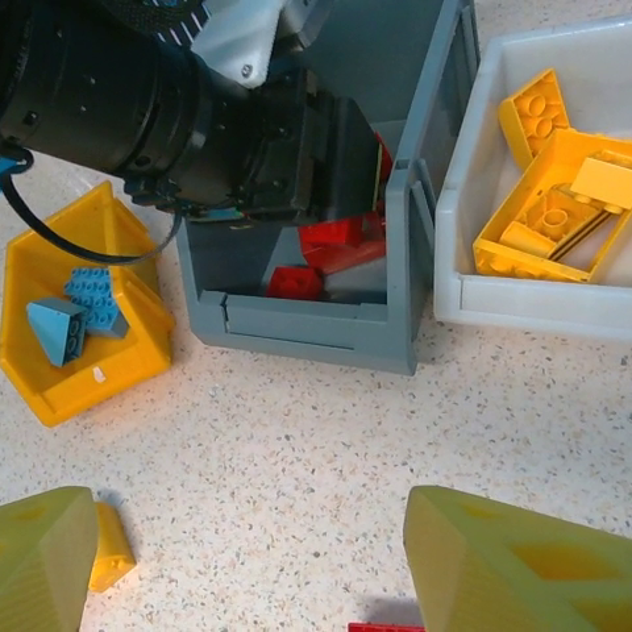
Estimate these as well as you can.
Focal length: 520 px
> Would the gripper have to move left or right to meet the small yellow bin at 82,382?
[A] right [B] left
[B]
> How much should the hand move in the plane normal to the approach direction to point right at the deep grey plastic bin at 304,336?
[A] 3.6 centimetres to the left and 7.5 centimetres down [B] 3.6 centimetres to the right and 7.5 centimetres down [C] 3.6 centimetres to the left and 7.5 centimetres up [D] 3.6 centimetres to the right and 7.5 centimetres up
[B]
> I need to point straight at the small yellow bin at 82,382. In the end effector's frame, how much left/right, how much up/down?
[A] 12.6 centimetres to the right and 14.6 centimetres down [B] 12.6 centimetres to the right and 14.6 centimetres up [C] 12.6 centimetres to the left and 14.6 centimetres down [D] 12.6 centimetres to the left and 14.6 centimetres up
[C]
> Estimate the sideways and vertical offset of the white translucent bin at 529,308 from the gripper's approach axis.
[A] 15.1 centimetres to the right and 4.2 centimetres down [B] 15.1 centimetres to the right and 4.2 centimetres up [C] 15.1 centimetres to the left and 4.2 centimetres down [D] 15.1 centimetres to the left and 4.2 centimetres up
[A]
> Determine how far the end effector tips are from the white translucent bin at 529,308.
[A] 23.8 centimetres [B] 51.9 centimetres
[A]
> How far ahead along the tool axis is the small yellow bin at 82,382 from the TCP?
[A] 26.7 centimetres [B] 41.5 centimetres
[A]
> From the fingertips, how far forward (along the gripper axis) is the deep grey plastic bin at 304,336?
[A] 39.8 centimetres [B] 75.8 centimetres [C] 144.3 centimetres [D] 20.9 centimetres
[D]
